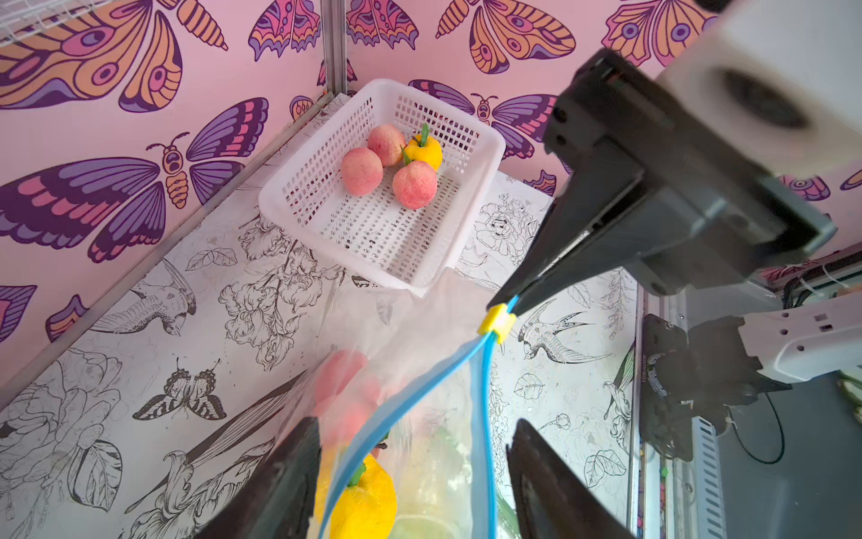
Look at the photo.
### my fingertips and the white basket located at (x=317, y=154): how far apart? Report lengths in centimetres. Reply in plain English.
The gap between the jaw tips and the white basket is about 43.9 cm.

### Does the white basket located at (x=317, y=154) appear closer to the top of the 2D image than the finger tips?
Yes.

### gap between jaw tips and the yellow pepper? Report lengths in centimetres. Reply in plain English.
The distance separating the yellow pepper from the fingertips is 13.4 cm.

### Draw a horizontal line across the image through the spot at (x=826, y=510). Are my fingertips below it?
No.

